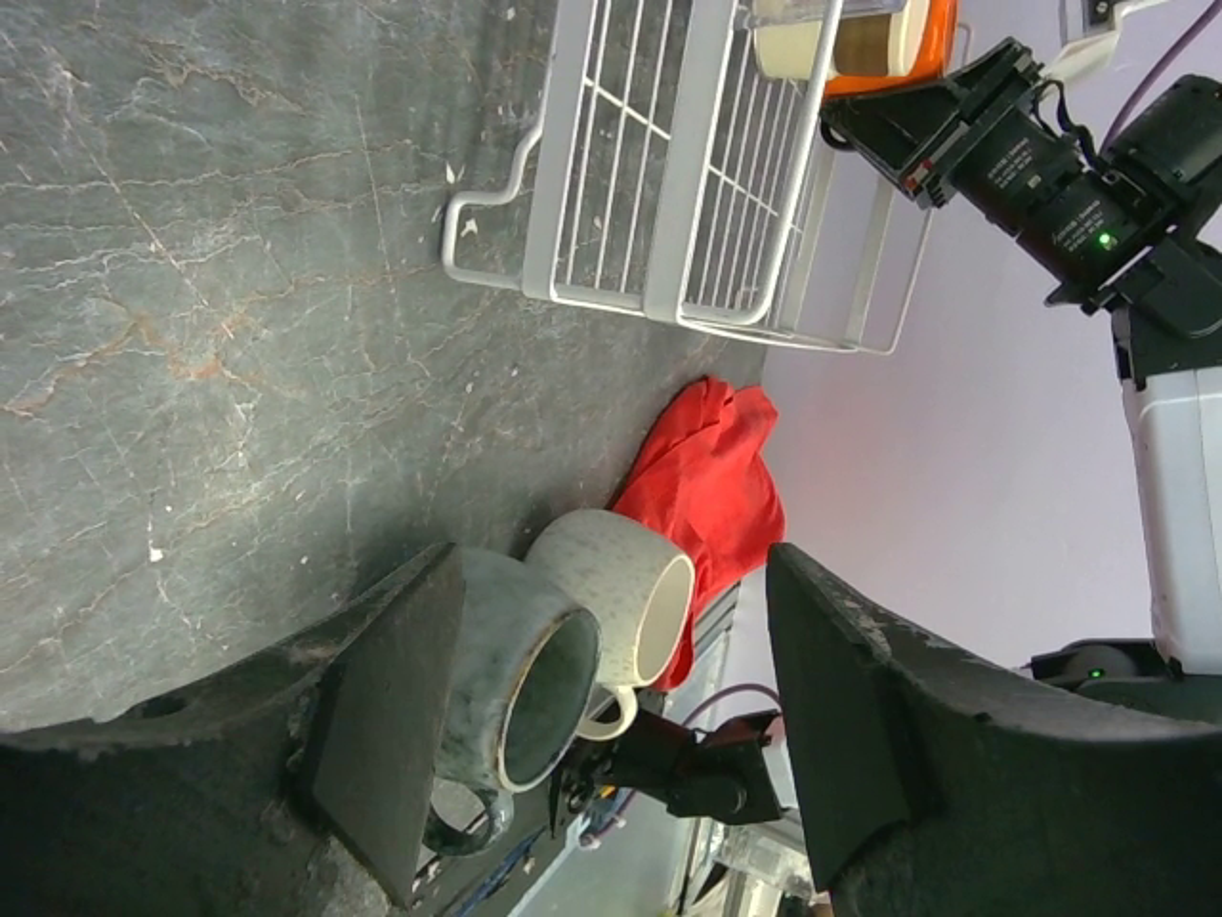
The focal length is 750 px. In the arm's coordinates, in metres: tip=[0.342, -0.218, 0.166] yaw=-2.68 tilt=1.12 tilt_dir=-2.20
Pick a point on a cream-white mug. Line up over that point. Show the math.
Cream-white mug: pixel (617, 568)
Spot straight below the gripper: (141, 414)
Gap right in the image ~ 0.180 m
Gap up in the image ~ -0.143 m
Image right, in the arm's axes = (cos(yaw), sin(yaw)) = (cos(-2.68), sin(-2.68)) = (-0.895, -0.445)
Image up, in the arm's axes = (-sin(yaw), cos(yaw)) = (0.445, -0.895)
Move = gap right * image right + gap up * image up = 0.180 * (-0.895, -0.445) + (-0.143) * (0.445, -0.895) = (-0.225, 0.048) m
New position = tip + move = (0.342, -0.218) + (-0.225, 0.048) = (0.117, -0.170) m
Length of the move = sqrt((-0.225)**2 + 0.048**2) = 0.230 m
Lined up already (within 0.02 m)? 0.230 >= 0.02, so no
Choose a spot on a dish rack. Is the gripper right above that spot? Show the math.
Dish rack: pixel (684, 176)
Spot straight below the gripper: (141, 414)
Gap right in the image ~ 0.141 m
Gap up in the image ~ 0.057 m
Image right, in the arm's axes = (cos(yaw), sin(yaw)) = (cos(-2.68), sin(-2.68)) = (-0.895, -0.445)
Image up, in the arm's axes = (-sin(yaw), cos(yaw)) = (0.445, -0.895)
Move = gap right * image right + gap up * image up = 0.141 * (-0.895, -0.445) + 0.057 * (0.445, -0.895) = (-0.101, -0.114) m
New position = tip + move = (0.342, -0.218) + (-0.101, -0.114) = (0.241, -0.332) m
Length of the move = sqrt((-0.101)**2 + (-0.114)**2) = 0.152 m
Lined up (within 0.02 m)? 0.152 >= 0.02, so no
